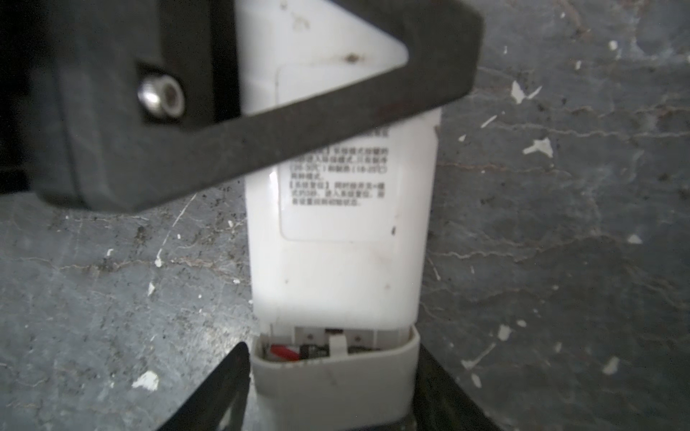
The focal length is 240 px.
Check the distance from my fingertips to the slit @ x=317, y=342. 20 millimetres
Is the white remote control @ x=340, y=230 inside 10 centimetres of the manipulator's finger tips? yep
